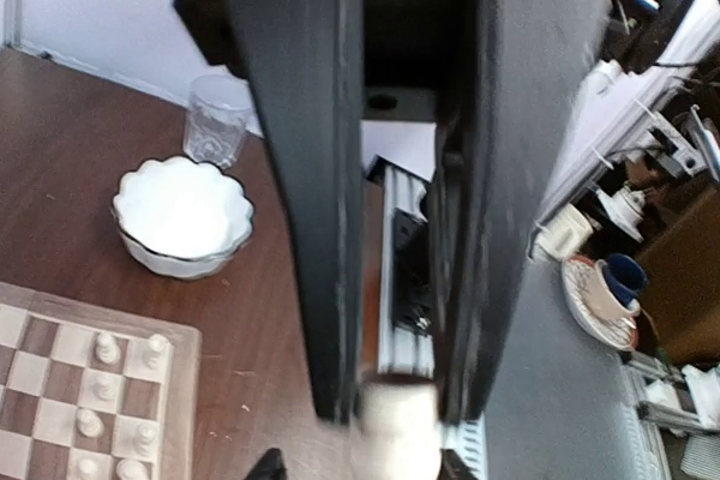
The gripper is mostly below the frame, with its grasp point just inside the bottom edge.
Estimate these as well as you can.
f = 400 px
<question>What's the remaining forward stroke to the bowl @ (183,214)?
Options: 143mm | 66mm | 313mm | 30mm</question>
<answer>313mm</answer>
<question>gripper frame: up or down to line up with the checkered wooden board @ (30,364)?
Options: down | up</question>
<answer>down</answer>
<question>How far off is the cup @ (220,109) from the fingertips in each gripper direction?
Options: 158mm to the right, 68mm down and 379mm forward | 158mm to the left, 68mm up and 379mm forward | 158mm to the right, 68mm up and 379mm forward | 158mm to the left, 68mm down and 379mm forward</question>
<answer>158mm to the left, 68mm up and 379mm forward</answer>
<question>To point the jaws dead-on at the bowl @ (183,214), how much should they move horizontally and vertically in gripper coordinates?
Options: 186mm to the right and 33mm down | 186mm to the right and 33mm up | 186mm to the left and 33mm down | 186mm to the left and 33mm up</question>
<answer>186mm to the left and 33mm down</answer>
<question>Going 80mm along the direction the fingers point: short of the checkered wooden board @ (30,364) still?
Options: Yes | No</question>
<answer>Yes</answer>
